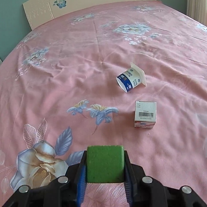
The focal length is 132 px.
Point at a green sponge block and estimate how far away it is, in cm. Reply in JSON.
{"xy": [105, 163], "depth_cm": 9.4}
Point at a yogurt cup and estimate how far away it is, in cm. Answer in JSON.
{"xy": [131, 79], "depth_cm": 31.6}
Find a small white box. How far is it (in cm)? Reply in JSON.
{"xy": [145, 114], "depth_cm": 24.8}
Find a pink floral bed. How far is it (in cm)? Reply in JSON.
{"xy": [83, 54], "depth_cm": 50.6}
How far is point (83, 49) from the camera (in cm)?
53.1
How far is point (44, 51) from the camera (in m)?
0.66
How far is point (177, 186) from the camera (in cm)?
20.8
